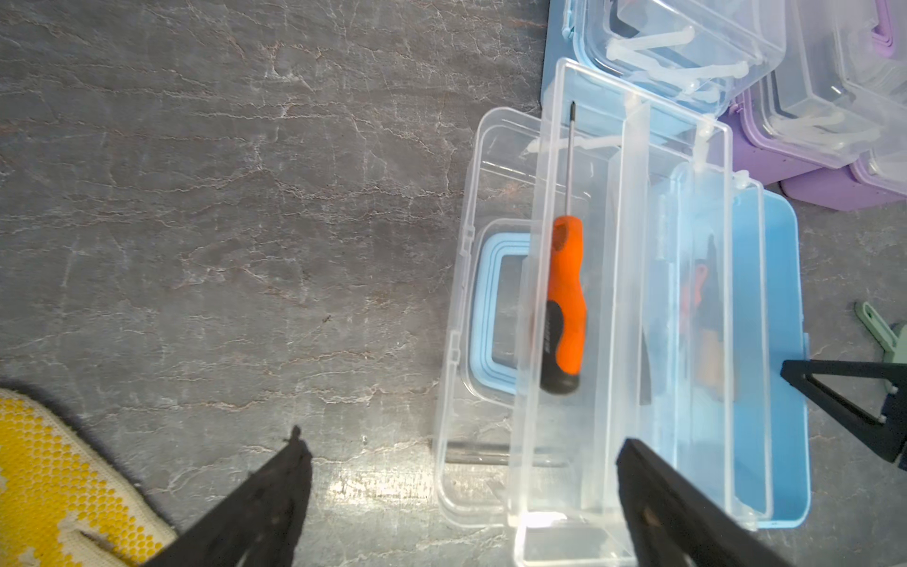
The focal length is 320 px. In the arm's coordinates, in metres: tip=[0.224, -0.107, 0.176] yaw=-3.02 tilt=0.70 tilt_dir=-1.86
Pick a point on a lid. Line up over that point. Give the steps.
Lid: pixel (694, 50)
Going straight down, the gripper lands at: (389, 383)
Offset right in the image ≈ 0.206 m
Offset up in the image ≈ 0.233 m
Image right, in the arm's axes = (cos(yaw), sin(yaw)) = (cos(-3.02), sin(-3.02)) = (-0.993, -0.121)
Image up, in the arm's axes = (-sin(yaw), cos(yaw)) = (0.121, -0.993)
Move = offset right × image right + offset up × image up = 0.206 × (-0.993, -0.121) + 0.233 × (0.121, -0.993) = (-0.176, -0.256) m
New position = tip + move = (0.224, -0.107) + (-0.176, -0.256) = (0.048, -0.363) m
Length of the move = √((-0.176)² + (-0.256)²) = 0.311 m
Lined up before the move (within 0.02 m)? 0.311 ≥ 0.02, so no
